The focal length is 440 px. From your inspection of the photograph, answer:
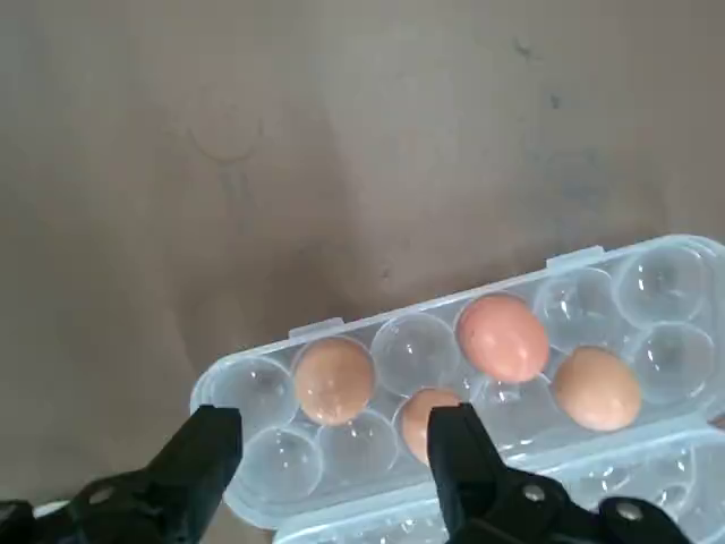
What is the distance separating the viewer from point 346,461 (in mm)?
269

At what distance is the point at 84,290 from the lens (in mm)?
264

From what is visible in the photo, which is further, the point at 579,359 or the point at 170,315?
the point at 170,315

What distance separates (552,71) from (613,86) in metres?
0.036

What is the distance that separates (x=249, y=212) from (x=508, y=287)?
0.152 metres

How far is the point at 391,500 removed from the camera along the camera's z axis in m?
0.259

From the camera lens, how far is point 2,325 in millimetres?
267

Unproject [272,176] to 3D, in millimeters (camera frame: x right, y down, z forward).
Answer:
(-54, -58, 252)

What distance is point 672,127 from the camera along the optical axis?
0.821 feet

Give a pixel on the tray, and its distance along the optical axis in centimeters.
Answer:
[414,354], 26.0 centimeters

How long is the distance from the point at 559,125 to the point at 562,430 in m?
0.179

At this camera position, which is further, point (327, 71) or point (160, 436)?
point (160, 436)

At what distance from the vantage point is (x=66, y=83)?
240 mm

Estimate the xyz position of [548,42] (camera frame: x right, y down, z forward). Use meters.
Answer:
(0.101, -0.130, 0.240)

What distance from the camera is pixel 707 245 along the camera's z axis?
0.225 m

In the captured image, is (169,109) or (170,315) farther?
(170,315)

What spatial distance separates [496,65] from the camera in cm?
24.2
